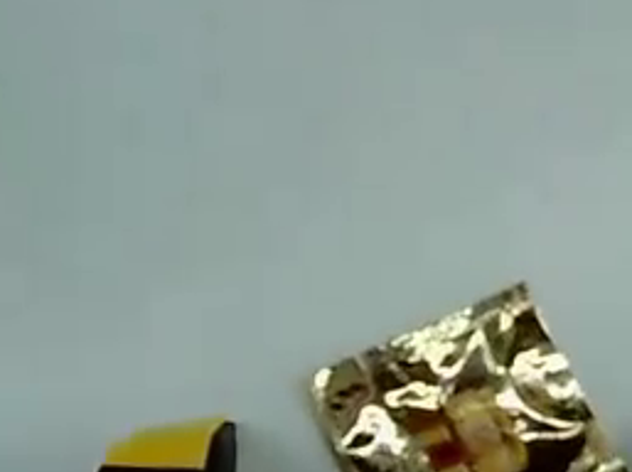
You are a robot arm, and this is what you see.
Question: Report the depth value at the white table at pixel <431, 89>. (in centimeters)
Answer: 15.8 centimeters.

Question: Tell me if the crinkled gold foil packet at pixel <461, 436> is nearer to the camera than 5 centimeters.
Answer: No.

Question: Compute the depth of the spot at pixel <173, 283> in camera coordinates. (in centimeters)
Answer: 15.3 centimeters.

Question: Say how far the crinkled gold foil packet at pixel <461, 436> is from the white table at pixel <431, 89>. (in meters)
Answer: 0.104 meters.

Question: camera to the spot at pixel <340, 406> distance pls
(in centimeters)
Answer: 12.9 centimeters.

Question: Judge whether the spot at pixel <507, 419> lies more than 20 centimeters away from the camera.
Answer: No.

